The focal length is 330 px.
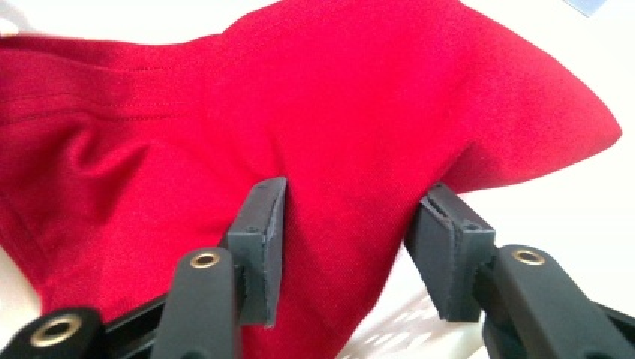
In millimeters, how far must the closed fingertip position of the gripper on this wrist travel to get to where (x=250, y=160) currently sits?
35

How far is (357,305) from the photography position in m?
0.093

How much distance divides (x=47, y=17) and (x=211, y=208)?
0.131m

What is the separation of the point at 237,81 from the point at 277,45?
2.2 cm

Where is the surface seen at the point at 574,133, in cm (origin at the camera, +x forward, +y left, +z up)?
(9.3, -7.4, 1.3)

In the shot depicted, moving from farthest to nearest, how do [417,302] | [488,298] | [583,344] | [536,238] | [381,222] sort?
[536,238], [417,302], [381,222], [488,298], [583,344]

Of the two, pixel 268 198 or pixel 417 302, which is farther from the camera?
pixel 417 302

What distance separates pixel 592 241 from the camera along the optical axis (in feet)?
0.571

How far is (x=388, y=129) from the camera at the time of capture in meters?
0.095

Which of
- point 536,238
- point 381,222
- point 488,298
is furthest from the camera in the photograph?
point 536,238

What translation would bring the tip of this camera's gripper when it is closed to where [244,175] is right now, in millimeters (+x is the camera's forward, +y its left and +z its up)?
(6, 35, 8)

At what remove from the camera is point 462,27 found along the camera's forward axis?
0.315 feet

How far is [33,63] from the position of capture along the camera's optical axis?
0.126 m

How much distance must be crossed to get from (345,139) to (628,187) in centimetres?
19.1

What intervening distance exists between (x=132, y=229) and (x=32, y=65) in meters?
0.077

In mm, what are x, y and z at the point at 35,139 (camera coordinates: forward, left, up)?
(117, 102, 14)

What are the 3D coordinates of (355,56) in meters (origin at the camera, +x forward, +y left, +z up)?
(0.114, -0.014, 0.043)

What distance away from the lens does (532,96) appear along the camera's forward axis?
0.093 metres

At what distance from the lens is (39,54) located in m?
0.127

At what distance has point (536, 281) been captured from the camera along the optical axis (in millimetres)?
58

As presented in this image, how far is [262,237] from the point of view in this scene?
0.068m

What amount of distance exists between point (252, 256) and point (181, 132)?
0.084 meters

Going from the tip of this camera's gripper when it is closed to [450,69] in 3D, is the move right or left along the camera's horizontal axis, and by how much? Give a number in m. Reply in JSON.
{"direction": "right", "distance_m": 0.030}

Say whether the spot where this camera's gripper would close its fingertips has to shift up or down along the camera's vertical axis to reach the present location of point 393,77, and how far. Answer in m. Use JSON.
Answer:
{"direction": "up", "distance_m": 0.038}

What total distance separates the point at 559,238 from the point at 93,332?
20.6 cm

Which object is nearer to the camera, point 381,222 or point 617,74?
point 381,222

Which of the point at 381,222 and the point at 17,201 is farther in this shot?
the point at 17,201
